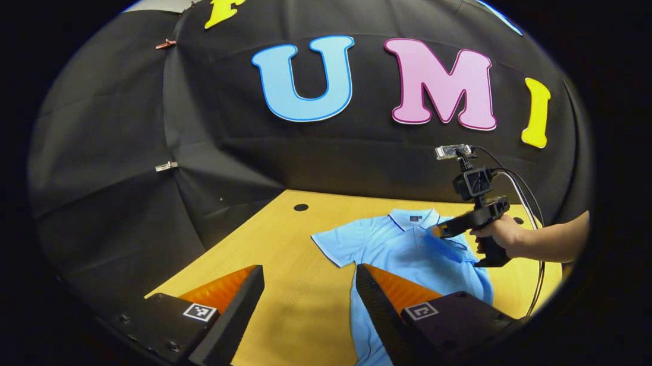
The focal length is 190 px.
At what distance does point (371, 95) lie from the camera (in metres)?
0.48

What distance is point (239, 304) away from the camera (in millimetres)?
81

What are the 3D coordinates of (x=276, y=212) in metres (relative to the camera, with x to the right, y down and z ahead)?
(-0.174, 0.116, 0.642)

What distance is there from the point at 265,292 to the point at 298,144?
51.5cm

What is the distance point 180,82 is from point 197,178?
1.657ft

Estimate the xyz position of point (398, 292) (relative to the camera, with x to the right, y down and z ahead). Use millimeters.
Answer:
(50, 81, 99)

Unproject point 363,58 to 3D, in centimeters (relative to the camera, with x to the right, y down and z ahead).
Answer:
(11.7, -40.1, 42.5)

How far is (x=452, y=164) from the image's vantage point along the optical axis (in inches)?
20.58

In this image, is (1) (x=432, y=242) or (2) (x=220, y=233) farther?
(2) (x=220, y=233)

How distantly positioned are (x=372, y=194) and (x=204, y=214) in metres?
0.71

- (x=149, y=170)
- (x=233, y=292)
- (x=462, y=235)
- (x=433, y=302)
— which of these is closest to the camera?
(x=433, y=302)

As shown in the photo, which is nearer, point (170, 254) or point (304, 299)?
point (304, 299)

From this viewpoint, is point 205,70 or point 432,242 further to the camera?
point 205,70

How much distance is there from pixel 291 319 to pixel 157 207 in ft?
2.28

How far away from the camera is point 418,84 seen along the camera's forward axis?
1.379ft

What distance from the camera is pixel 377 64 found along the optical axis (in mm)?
425

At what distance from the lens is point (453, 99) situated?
0.41 m

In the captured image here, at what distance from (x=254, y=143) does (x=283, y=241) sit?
424 millimetres

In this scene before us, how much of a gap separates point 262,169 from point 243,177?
95 millimetres

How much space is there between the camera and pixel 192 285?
288mm

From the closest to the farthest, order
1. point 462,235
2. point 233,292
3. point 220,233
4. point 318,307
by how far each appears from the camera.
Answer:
point 233,292
point 318,307
point 462,235
point 220,233

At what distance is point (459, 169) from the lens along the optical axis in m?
0.53

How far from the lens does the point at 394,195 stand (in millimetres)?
664
